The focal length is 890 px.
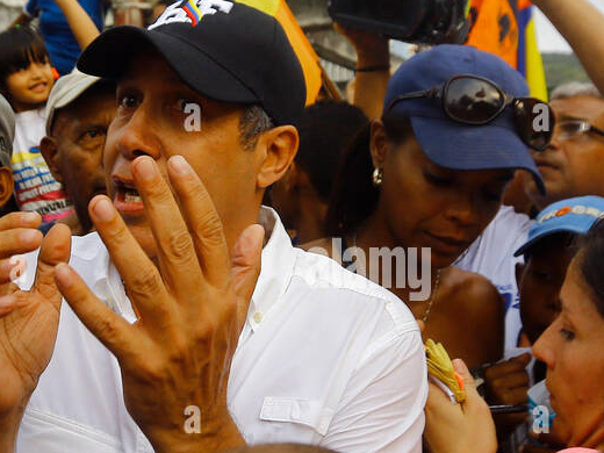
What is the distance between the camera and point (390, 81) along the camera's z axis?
3151 mm

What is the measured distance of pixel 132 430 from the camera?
1686 mm

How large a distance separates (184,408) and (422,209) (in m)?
1.65

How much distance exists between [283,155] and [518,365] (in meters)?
1.15

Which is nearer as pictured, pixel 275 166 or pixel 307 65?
pixel 275 166

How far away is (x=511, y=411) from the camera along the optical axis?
2.61 meters

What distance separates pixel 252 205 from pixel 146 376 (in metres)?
0.78

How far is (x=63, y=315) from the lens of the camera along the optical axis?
6.03ft

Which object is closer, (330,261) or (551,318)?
(330,261)

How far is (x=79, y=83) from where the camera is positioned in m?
3.36

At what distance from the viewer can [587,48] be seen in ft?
8.95

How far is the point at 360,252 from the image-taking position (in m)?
3.03

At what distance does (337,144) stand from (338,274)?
1792 mm

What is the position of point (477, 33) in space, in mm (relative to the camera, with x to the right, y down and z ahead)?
(1050, -1136, 5375)

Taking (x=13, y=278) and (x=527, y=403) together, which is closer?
(x=13, y=278)

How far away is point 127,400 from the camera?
4.67ft

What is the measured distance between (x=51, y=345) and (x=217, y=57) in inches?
28.5

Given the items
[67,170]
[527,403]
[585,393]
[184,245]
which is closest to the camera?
[184,245]

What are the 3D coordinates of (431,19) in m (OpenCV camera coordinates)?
(0.51, -0.80, 3.55)

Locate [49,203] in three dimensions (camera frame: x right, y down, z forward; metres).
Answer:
(-1.05, -0.09, 3.85)

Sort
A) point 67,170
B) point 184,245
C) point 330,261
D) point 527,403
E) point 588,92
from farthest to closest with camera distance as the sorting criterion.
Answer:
1. point 588,92
2. point 67,170
3. point 527,403
4. point 330,261
5. point 184,245

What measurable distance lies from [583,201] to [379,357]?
5.37 feet

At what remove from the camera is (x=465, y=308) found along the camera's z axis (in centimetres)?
307
